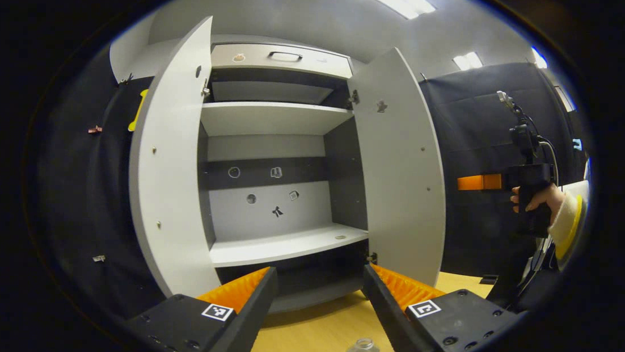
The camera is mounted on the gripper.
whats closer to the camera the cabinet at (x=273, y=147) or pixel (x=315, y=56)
pixel (x=315, y=56)
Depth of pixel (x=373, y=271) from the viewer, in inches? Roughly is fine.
5 inches
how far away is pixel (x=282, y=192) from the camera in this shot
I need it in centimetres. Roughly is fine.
71 centimetres
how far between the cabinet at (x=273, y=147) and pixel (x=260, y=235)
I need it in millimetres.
401 millimetres
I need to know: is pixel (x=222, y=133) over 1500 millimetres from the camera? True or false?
false
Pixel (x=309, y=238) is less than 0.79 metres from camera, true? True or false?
true
